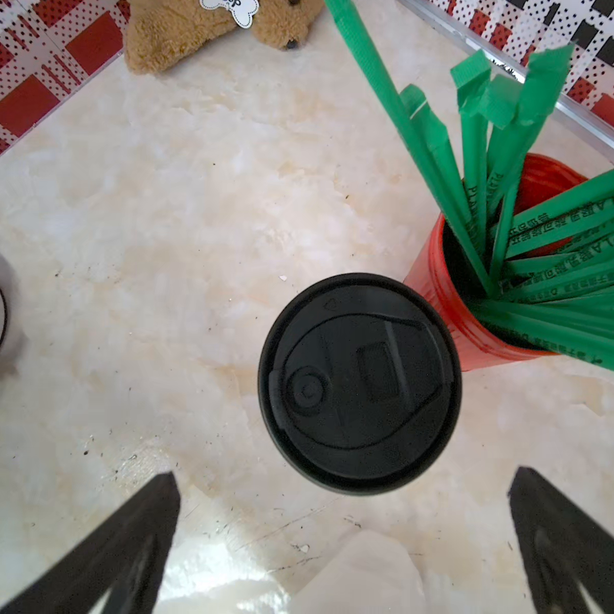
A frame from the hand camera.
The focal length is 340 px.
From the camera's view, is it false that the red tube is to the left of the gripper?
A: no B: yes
B
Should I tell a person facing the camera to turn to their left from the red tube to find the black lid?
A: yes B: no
B
